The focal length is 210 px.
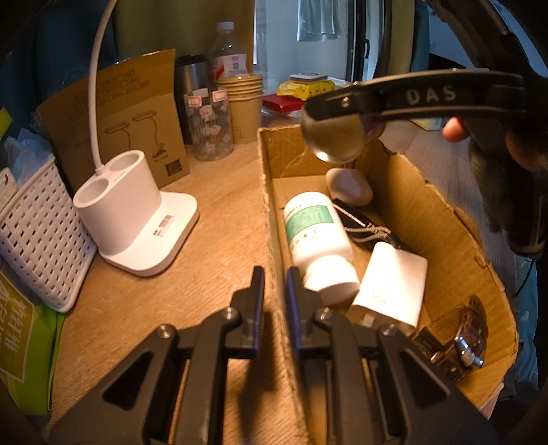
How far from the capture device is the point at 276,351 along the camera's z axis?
0.12 m

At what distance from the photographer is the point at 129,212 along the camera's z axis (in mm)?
159

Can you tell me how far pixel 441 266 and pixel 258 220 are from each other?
0.17 m

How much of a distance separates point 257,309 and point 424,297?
0.458 feet

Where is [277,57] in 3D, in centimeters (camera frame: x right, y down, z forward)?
(6.9, -186.8, 187.2)

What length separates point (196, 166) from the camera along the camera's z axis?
28.7 cm

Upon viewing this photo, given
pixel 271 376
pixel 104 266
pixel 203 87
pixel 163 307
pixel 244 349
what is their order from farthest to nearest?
pixel 203 87 → pixel 104 266 → pixel 163 307 → pixel 271 376 → pixel 244 349

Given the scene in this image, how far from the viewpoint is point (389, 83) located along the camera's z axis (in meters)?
0.06

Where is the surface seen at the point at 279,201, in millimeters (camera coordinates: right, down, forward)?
(8, -20, 217)

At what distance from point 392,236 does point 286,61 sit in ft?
8.62

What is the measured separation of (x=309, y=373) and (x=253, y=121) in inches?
13.17

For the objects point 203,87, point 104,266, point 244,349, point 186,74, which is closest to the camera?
point 244,349

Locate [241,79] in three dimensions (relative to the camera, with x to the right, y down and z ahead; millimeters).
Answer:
(-44, -204, 251)

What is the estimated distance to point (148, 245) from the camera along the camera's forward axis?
166mm

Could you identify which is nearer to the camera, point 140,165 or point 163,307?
point 163,307

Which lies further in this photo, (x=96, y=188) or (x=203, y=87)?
(x=203, y=87)

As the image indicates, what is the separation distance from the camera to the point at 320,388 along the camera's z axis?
9.6 centimetres

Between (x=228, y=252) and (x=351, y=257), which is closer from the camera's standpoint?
(x=351, y=257)

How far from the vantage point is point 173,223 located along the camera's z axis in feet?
0.61

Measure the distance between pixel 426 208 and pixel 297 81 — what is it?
40.2 cm

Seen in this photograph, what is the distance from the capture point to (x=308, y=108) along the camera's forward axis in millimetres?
129

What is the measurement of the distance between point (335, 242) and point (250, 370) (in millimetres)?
99

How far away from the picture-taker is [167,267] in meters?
0.17
